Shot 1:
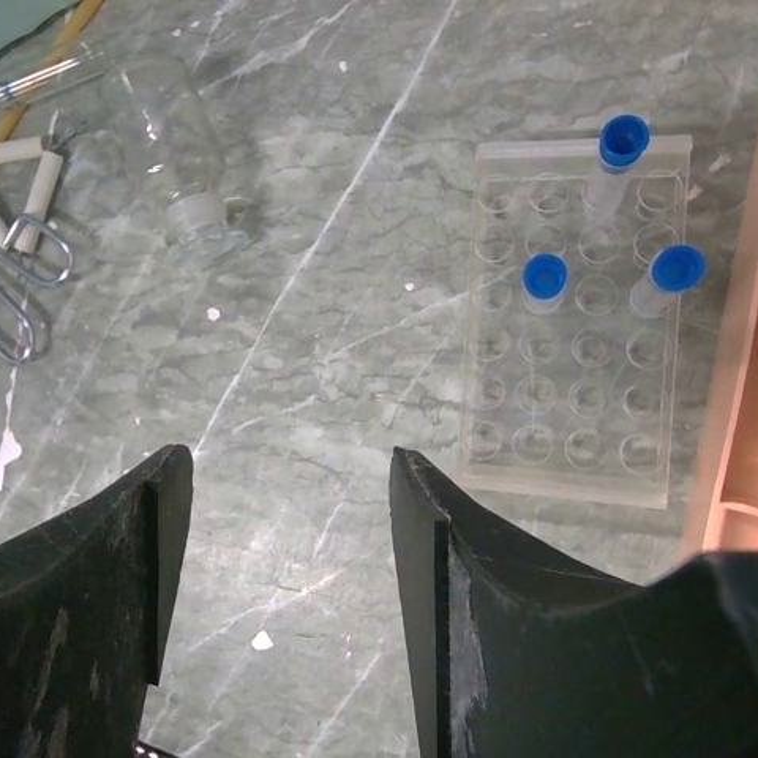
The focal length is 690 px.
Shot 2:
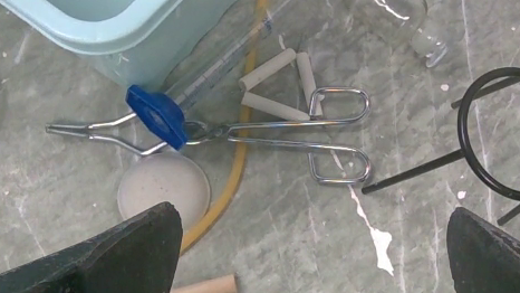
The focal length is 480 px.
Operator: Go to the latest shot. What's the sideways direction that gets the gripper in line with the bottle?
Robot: right
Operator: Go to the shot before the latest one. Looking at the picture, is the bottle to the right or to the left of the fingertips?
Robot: left
